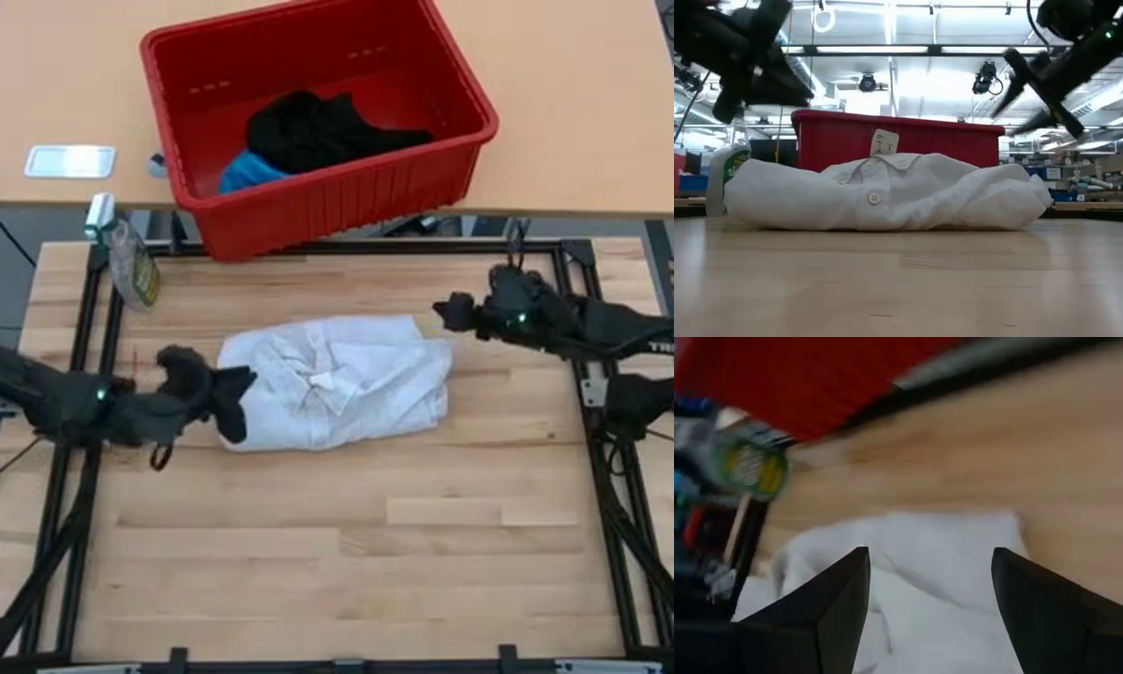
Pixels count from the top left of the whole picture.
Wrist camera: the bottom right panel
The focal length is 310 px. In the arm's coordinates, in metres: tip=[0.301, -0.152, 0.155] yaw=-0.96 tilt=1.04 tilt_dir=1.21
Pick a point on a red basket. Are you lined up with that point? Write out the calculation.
Red basket: pixel (809, 379)
Where the gripper would land if lowered vertically: (1074, 602)
Gap right in the picture: about -0.217 m
Gap up in the picture: about 0.281 m
Picture right, in the arm's axes = (cos(yaw), sin(yaw)) = (cos(-0.96), sin(-0.96)) = (0.574, -0.819)
Picture up, in the arm's axes = (-sin(yaw), cos(yaw)) = (0.819, 0.574)
Move = gap right * picture right + gap up * picture up = -0.217 * (0.574, -0.819) + 0.281 * (0.819, 0.574) = (0.106, 0.339) m
Target = tip + move = (0.301, -0.152) + (0.106, 0.339) = (0.407, 0.187) m
Length of the move = sqrt(0.106^2 + 0.339^2) = 0.355 m
Lined up (within 0.02 m)? 0.355 >= 0.02, so no
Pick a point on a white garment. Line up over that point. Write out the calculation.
White garment: pixel (910, 575)
Where the gripper would land if lowered vertically: (1074, 602)
Gap right in the picture: about -0.139 m
Gap up in the picture: about 0.037 m
Picture right, in the arm's axes = (cos(yaw), sin(yaw)) = (cos(-0.96), sin(-0.96)) = (0.574, -0.819)
Picture up, in the arm's axes = (-sin(yaw), cos(yaw)) = (0.819, 0.574)
Move = gap right * picture right + gap up * picture up = -0.139 * (0.574, -0.819) + 0.037 * (0.819, 0.574) = (-0.049, 0.135) m
Target = tip + move = (0.301, -0.152) + (-0.049, 0.135) = (0.252, -0.017) m
Length of the move = sqrt((-0.049)^2 + 0.135^2) = 0.144 m
Lined up before the move (within 0.02 m)? 0.144 >= 0.02, so no
